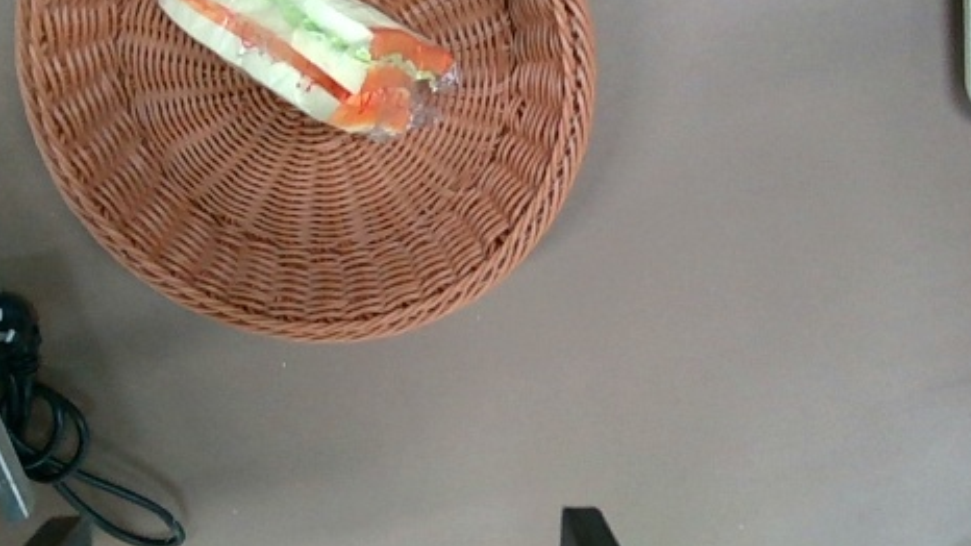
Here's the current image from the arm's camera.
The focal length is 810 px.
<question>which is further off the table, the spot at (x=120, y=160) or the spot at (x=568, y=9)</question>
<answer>The spot at (x=568, y=9)</answer>
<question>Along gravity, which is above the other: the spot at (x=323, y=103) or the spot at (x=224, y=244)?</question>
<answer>The spot at (x=323, y=103)</answer>
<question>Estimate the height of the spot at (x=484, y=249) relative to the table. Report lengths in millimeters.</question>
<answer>Approximately 45 millimetres</answer>
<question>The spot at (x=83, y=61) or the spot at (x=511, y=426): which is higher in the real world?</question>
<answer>The spot at (x=83, y=61)</answer>
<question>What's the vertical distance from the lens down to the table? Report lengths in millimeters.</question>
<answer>Approximately 459 millimetres</answer>
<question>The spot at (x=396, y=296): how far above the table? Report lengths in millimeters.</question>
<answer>Approximately 43 millimetres</answer>
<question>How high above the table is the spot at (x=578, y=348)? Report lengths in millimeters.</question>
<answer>Approximately 0 millimetres</answer>
